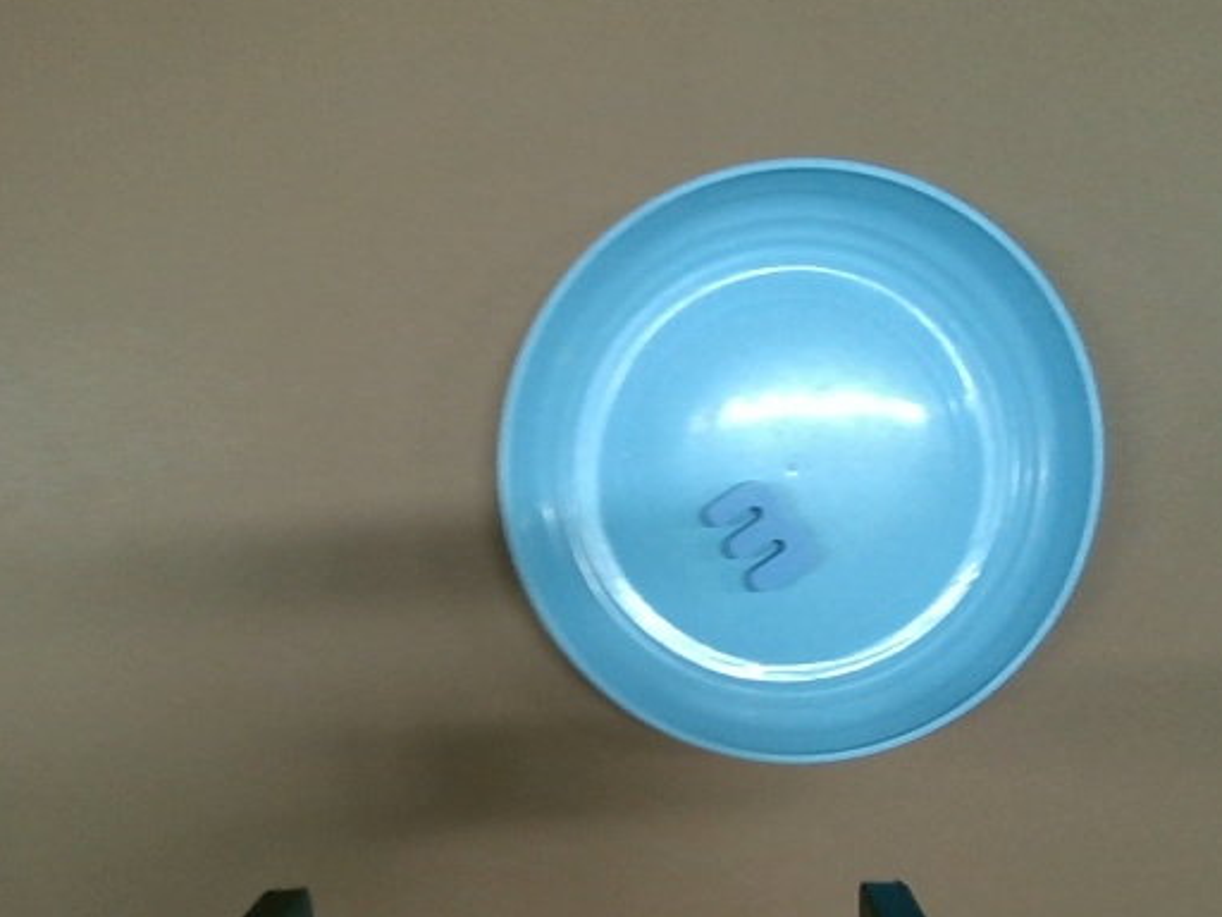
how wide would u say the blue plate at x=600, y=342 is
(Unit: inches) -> 7.7in.
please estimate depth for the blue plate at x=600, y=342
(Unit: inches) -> 12.3in.
